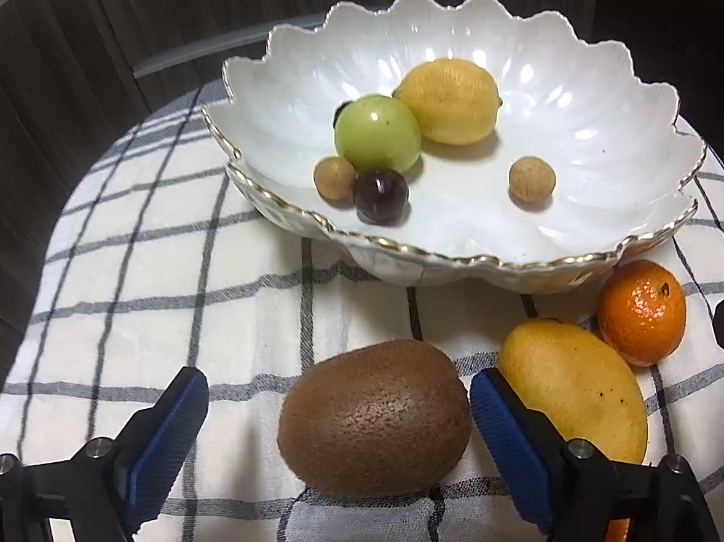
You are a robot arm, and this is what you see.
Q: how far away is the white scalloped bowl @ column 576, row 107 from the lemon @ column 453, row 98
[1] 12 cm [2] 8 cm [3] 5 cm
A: [1]
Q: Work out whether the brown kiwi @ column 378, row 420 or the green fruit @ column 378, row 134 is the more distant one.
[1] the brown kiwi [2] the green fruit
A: [2]
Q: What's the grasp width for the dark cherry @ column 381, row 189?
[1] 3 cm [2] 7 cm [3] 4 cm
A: [1]
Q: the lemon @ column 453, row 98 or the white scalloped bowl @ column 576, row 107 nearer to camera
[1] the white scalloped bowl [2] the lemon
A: [2]
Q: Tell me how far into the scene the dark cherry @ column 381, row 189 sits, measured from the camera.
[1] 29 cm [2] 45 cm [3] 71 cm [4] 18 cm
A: [4]
